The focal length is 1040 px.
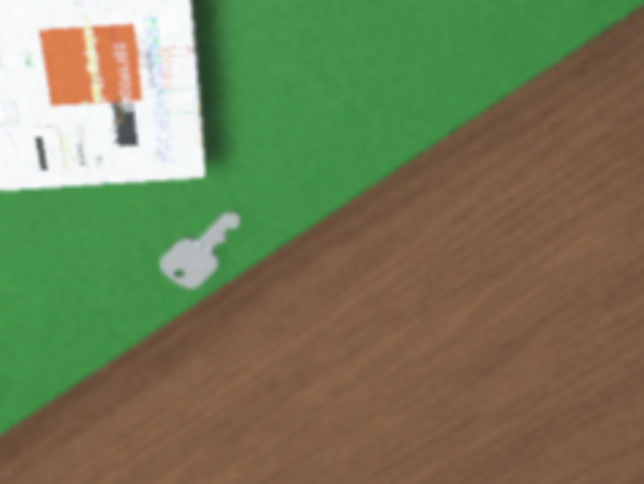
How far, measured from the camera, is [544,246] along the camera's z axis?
1228 millimetres

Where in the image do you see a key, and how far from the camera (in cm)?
[197, 251], 39.3 cm

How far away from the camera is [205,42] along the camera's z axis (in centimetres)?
35.6

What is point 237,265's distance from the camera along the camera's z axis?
1.318 feet

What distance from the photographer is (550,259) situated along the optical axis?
1238mm

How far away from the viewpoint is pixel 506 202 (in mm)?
1193
